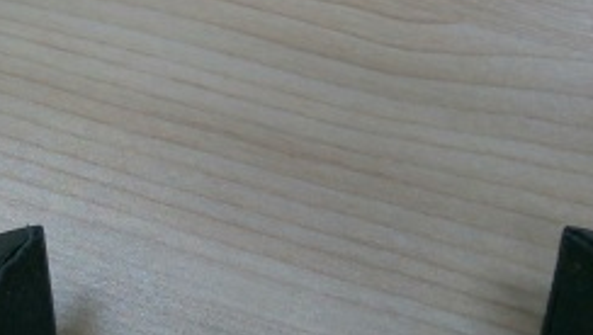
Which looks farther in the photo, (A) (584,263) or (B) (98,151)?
(B) (98,151)

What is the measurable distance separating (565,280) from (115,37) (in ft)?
0.362

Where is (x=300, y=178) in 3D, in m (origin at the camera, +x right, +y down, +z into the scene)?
(0.001, 0.002, 0.112)

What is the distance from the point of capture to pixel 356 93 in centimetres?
12.6

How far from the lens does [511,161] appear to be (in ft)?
0.388

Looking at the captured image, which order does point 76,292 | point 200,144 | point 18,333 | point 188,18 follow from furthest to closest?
point 188,18, point 200,144, point 76,292, point 18,333

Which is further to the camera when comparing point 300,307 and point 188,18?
point 188,18

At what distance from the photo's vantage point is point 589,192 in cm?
11.5

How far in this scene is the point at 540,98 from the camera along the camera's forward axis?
0.128 meters

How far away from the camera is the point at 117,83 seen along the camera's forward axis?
123 mm

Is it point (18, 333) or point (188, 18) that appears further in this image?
point (188, 18)

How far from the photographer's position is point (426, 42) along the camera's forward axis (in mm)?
136

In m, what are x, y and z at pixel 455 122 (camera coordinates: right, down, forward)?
(0.035, -0.010, 0.123)

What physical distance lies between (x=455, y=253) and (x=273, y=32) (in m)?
0.069

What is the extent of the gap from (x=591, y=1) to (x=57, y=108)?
5.40 inches

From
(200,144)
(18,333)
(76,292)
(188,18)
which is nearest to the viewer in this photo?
(18,333)

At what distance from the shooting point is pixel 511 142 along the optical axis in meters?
0.121

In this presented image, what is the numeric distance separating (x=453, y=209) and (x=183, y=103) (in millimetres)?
63

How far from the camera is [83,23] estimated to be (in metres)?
0.133

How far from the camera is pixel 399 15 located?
140 mm

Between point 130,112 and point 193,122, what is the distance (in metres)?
0.015

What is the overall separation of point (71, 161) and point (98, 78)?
0.023 meters

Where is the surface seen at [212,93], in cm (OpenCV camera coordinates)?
(-2.0, -1.7, 12.3)
